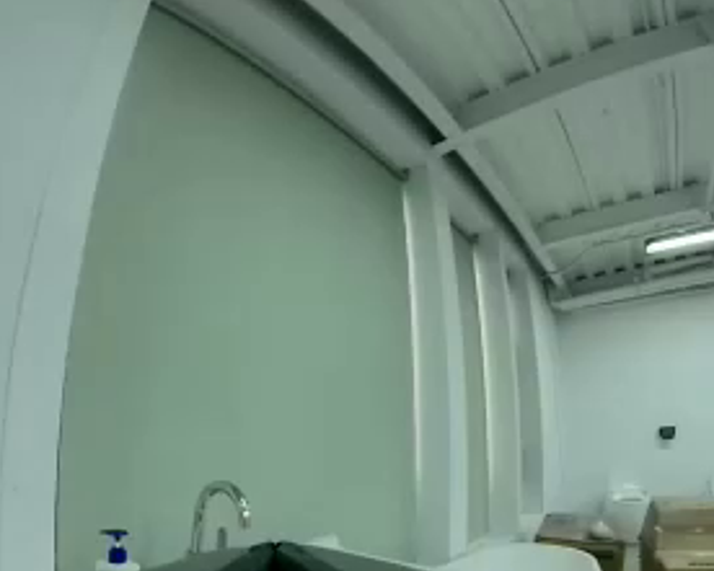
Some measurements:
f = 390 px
Okay, the spot at pixel x=252, y=479 versus the spot at pixel x=120, y=277: which one's closer to the camera? Tell me briefly.
That's the spot at pixel x=120, y=277.
Okay, the spot at pixel x=115, y=238 versus the spot at pixel x=384, y=375: which one's closer to the camera? Tell me briefly.
That's the spot at pixel x=115, y=238.
Okay, the spot at pixel x=360, y=350 versus the spot at pixel x=221, y=443: which one's closer to the camera? Tell me briefly.
That's the spot at pixel x=221, y=443.
The spot at pixel x=184, y=233 is how far from the camera (centimetres)? Tell me briefly.
That's 100.5 centimetres.
what is distance between the spot at pixel x=115, y=238 and the spot at pixel x=184, y=233
[centimetres] Tell me briefly.
Around 20.6 centimetres, point to point.
Length of the straight line joining the spot at pixel x=221, y=443 and the spot at pixel x=360, y=350 (centimetres)? Tell me briefly.
My estimate is 74.2 centimetres.
